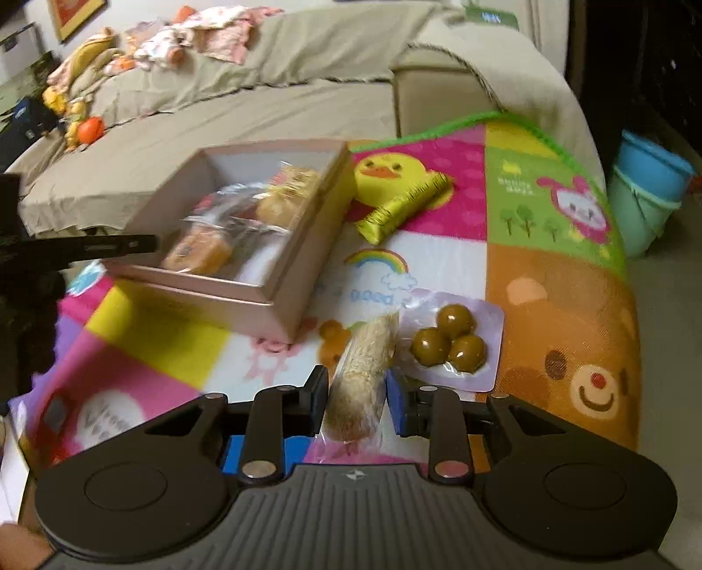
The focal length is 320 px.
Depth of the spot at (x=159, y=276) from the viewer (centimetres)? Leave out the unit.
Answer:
22.4
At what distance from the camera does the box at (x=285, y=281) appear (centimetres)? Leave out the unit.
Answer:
22.3
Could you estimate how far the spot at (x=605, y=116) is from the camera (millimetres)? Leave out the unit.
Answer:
590
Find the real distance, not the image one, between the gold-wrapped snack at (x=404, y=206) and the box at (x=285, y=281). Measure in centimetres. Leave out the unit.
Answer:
14.7
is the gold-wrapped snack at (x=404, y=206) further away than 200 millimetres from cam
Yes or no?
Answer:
yes
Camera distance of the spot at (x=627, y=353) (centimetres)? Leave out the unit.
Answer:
20.6
